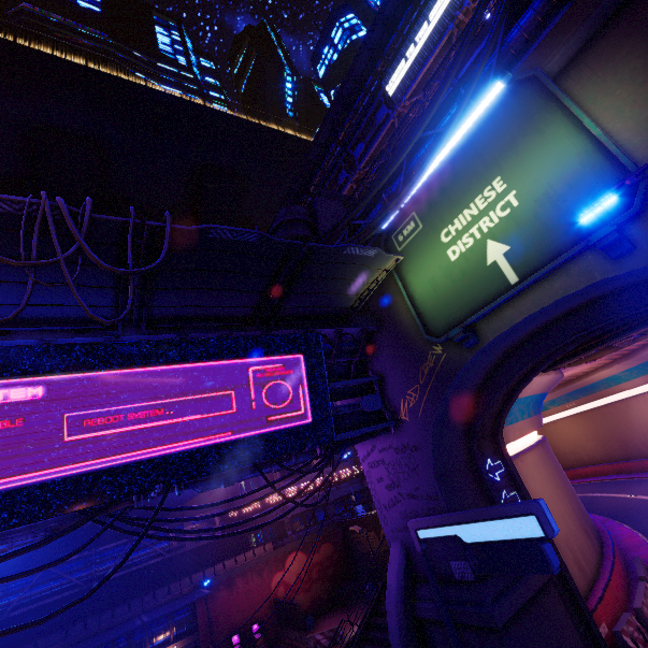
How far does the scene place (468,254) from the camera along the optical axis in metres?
11.9

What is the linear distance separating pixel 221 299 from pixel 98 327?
3.56 m

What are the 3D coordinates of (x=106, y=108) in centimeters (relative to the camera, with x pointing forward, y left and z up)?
(5667, 3527, 3516)

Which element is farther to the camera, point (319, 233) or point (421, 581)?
point (319, 233)

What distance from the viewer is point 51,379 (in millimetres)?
9193

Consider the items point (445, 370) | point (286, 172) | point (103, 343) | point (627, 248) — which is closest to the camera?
point (627, 248)

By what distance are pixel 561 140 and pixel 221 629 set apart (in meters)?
35.8

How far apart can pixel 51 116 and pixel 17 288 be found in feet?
212

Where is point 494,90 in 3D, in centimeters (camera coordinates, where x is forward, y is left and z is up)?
(1045, -524, 714)

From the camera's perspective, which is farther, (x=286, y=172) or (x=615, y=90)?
(x=286, y=172)

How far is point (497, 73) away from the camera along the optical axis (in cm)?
1200

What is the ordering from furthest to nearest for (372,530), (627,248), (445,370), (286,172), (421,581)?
(286,172) → (372,530) → (421,581) → (445,370) → (627,248)

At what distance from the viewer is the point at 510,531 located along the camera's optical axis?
31.0 feet

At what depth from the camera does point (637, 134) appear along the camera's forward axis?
8.61 metres

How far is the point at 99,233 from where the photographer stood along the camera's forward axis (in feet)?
25.4

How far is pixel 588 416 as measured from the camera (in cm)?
4304

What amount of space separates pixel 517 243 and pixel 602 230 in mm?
2223

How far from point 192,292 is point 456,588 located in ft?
48.2

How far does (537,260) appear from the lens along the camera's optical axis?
10053 mm

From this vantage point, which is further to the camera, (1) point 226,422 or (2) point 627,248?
(1) point 226,422

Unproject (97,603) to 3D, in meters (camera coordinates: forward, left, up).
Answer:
(24.06, 15.66, -19.33)

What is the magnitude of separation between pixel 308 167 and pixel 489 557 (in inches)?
1732

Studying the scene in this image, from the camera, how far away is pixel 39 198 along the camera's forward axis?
5517 cm
